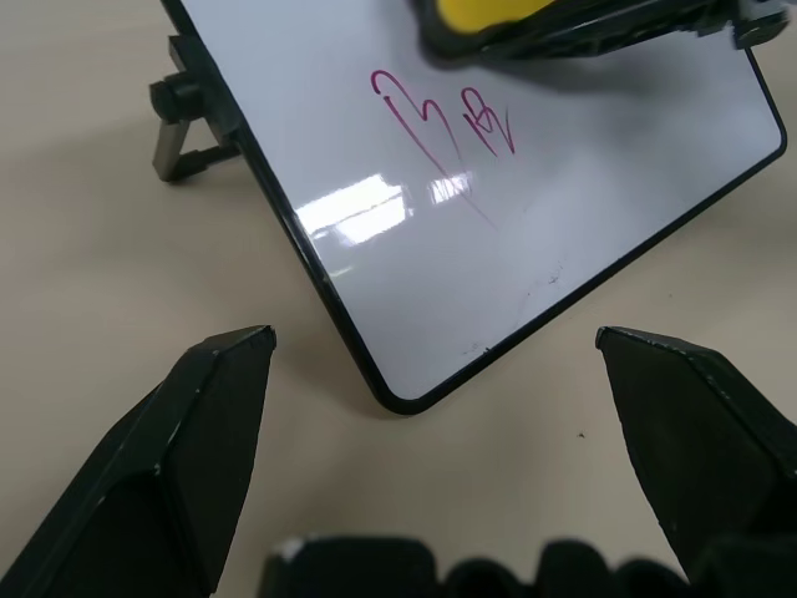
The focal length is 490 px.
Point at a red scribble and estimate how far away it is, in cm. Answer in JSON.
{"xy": [482, 121], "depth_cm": 18.6}
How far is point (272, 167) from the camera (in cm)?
15.2
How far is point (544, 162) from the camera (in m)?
0.195
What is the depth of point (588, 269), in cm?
19.7
